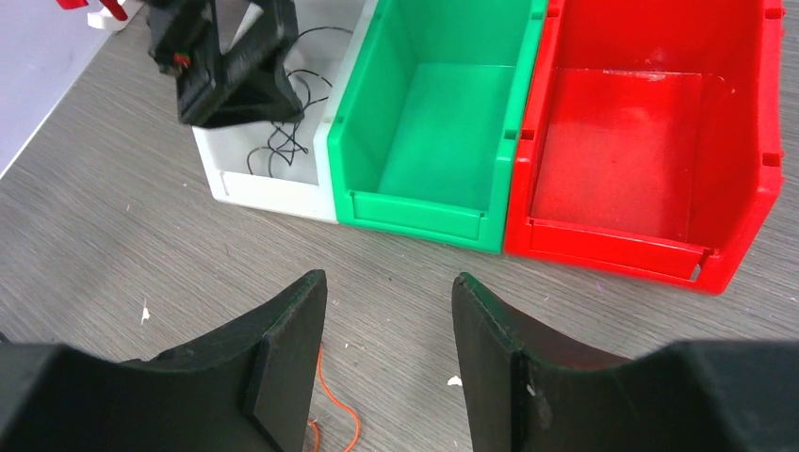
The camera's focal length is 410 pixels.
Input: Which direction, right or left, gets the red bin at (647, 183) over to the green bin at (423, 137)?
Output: left
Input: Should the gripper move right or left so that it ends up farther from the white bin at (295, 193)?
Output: right
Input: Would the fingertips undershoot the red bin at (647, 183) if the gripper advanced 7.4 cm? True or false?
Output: True
